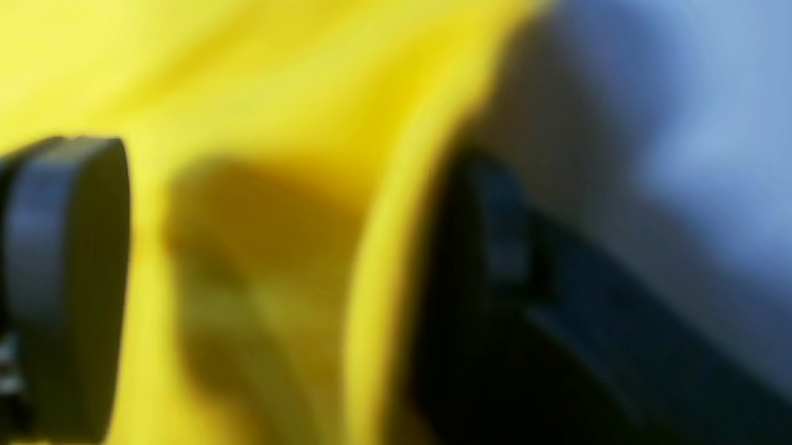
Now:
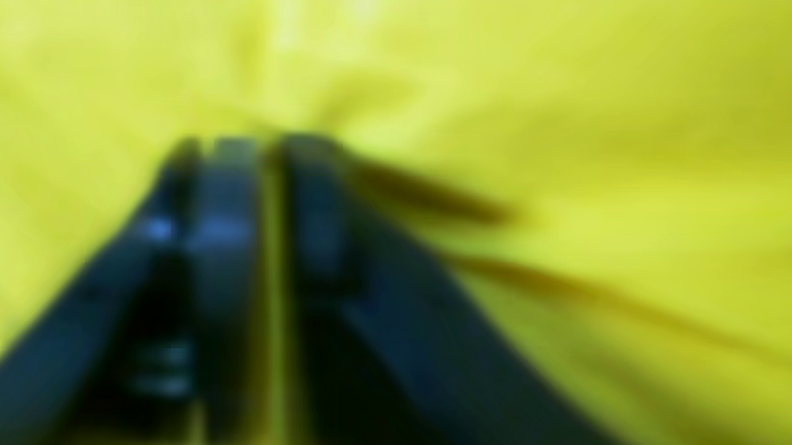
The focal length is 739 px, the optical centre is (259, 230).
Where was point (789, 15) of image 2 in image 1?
out of view
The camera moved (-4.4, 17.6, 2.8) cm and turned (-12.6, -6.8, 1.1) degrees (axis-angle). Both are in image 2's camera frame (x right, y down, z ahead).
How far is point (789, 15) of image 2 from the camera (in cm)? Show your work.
Same point in image 1: out of view, so can't triangulate
Depth ≈ 9.9 cm
